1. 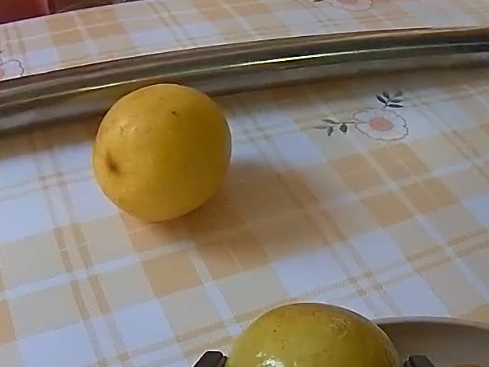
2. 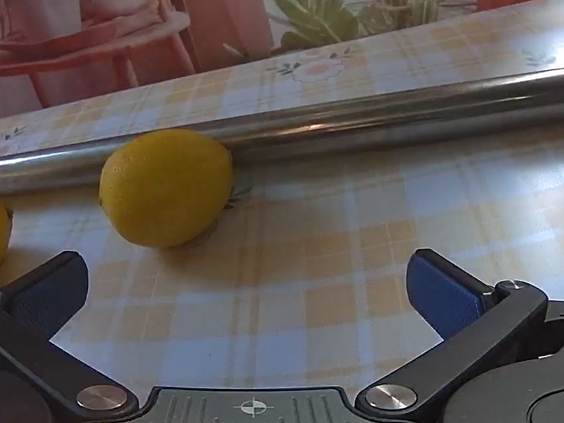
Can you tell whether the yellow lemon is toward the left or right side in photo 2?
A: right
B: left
B

